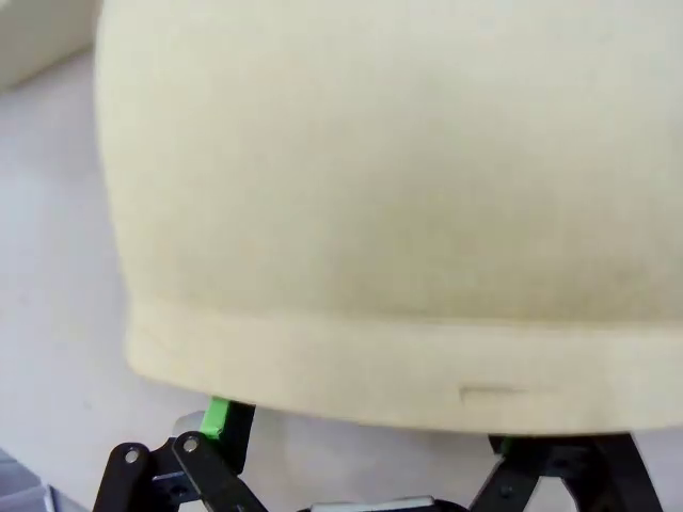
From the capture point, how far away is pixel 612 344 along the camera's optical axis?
0.257 ft

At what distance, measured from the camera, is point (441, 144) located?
83 mm

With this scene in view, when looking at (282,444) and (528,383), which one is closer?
(528,383)

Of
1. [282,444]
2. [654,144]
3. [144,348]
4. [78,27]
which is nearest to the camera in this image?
[654,144]

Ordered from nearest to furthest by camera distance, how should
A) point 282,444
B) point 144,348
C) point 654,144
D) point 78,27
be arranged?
point 654,144 → point 144,348 → point 282,444 → point 78,27

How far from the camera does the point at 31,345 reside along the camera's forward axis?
0.201 metres

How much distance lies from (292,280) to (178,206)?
0.134 feet

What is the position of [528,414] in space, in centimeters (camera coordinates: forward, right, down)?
(8.1, 4.5, 3.7)

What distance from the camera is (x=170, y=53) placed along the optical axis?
0.094 metres

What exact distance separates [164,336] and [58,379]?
159 mm

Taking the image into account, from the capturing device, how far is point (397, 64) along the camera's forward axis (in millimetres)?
82

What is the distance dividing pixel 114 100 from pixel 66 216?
151mm

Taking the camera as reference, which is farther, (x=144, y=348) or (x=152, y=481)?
(x=144, y=348)

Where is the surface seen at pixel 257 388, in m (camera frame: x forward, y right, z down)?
(0.098, -0.022, 0.034)

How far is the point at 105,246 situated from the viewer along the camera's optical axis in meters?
0.194

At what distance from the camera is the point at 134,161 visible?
103 millimetres

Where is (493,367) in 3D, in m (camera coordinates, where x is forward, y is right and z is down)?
(0.085, 0.036, 0.025)

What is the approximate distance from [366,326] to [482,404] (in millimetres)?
35

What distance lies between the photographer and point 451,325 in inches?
3.58

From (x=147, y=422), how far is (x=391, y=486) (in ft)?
0.419

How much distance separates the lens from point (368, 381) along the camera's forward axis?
3.60 inches

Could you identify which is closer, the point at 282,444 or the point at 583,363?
the point at 583,363

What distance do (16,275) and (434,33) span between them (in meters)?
0.299
